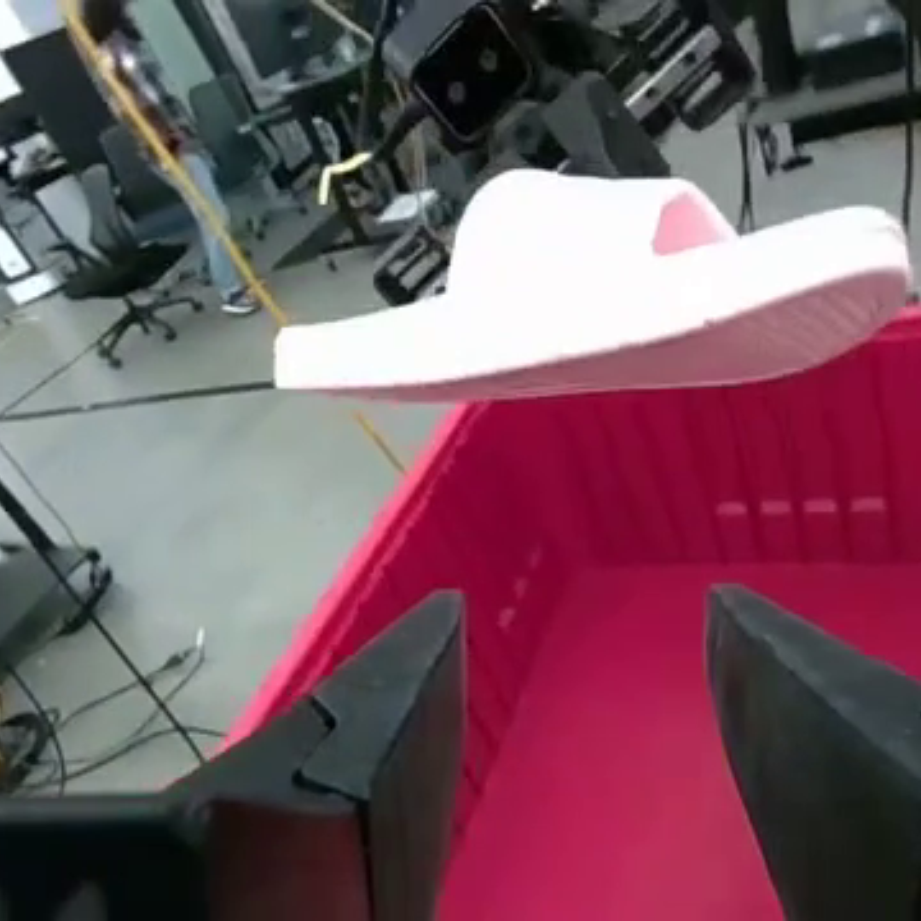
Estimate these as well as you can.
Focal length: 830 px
**Question:** which direction should the robot hand go, and how much, to face the pink slide at (612, 292) straight on
Round it. Write numbers in words.
**Answer:** one inch to the right; one inch up

**Question:** Estimate how much forward motion is left before the fingertips draw level with the pink slide at (612, 292). Round it. Write numbers in words.
**Answer:** five inches

